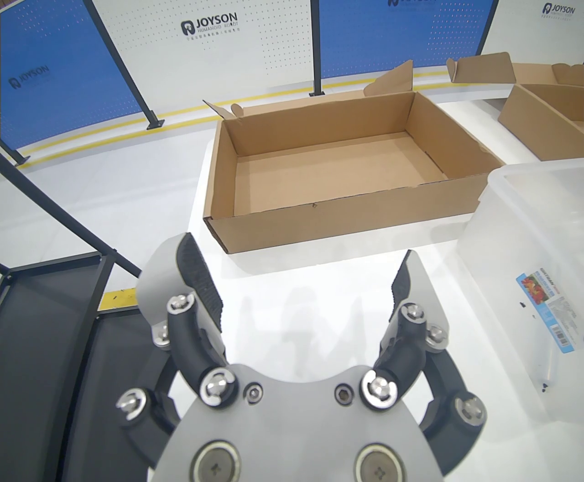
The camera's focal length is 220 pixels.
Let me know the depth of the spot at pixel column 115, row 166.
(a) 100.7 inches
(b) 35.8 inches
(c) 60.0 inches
(c) 60.0 inches
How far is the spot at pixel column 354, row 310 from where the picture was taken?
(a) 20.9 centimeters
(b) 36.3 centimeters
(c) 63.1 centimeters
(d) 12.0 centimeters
(a) 20.9 centimeters
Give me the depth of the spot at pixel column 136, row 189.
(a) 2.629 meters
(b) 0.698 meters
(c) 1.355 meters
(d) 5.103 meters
(c) 1.355 meters
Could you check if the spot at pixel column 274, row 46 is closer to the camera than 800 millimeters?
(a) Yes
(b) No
(b) No
